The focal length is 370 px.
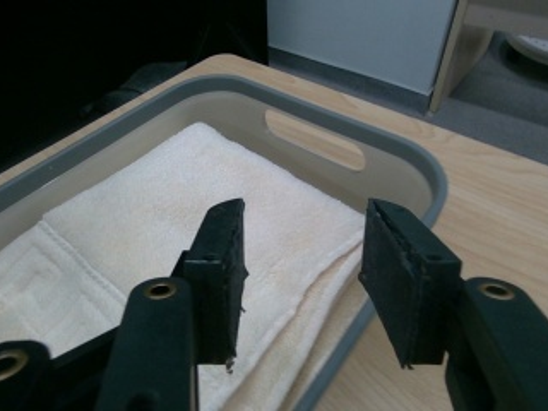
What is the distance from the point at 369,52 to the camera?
4.296 ft

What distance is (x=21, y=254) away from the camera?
0.202 metres

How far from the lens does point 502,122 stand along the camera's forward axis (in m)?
1.251

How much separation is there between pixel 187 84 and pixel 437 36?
3.751 feet

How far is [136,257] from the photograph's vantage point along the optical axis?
0.188m

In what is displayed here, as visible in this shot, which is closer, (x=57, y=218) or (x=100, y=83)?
(x=57, y=218)

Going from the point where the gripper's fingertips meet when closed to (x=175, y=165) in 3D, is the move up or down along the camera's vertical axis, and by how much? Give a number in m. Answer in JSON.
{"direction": "up", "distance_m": 0.031}

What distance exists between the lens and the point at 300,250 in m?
0.203

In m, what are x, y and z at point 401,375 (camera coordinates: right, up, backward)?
(0.071, -0.095, -0.207)

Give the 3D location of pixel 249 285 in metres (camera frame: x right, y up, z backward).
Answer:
(-0.013, -0.041, -0.194)

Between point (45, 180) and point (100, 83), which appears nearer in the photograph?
point (45, 180)

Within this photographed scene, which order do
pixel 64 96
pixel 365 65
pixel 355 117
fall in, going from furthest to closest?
pixel 365 65, pixel 64 96, pixel 355 117

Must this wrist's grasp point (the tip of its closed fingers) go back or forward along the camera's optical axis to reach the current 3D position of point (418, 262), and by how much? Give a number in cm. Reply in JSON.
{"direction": "back", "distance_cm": 4.0}

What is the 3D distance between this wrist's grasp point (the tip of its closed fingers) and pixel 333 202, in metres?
0.113

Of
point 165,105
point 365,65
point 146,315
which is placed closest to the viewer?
point 146,315

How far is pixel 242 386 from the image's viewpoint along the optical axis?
163 millimetres

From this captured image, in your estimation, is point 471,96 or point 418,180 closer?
point 418,180

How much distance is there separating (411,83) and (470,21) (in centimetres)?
25.3

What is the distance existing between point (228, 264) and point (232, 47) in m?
1.329

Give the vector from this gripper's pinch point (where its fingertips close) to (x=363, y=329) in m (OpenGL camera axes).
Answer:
(0.024, -0.039, -0.023)

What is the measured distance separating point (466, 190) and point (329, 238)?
0.157 meters

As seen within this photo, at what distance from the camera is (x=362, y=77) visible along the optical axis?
137.8 centimetres

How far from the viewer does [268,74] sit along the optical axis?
0.445m

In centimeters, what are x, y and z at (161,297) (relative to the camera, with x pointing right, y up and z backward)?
(-2.0, -1.6, -6.7)

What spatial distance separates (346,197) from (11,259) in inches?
7.98

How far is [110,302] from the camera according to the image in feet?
0.584

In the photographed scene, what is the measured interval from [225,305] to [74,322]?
13.9 cm
